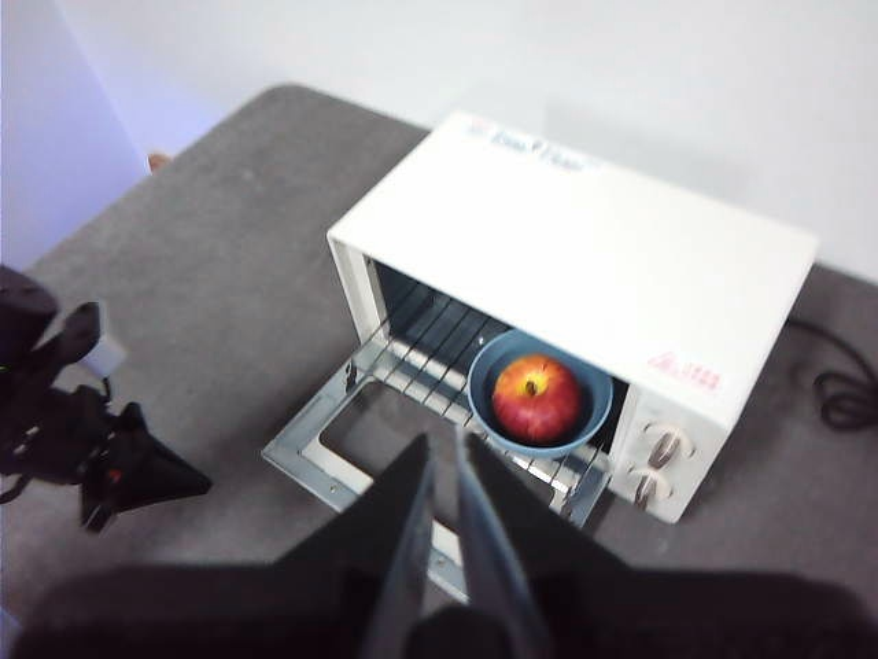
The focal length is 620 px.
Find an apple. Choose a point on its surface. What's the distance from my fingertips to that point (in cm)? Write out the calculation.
Where the fingertips would meet: pixel (449, 447), depth ≈ 13.4 cm
Apple: pixel (538, 397), depth ≈ 49.5 cm
Forward = object depth - fingertip depth = 49.5 - 13.4 = 36.1 cm
Right of the fingertips ≈ 7.1 cm
Down from the fingertips ≈ 3.0 cm
Distance = √(forward² + right² + down²) = √(36.1² + 7.1² + 3.0²) = 36.9 cm
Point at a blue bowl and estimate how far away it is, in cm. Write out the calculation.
Pixel: (513, 343)
Edge pixels: (471, 368), (596, 431)
Size in pixels = √((596 - 471)² + (431 - 368)²) = 140 px
True size ≈ 11.5 cm
Distance from the camera = focal length · true size / size in pixels = 620 · 11.5 / 140 = 50.9 cm
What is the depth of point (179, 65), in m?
1.196
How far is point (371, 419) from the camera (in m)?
0.661
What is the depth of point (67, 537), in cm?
59.6
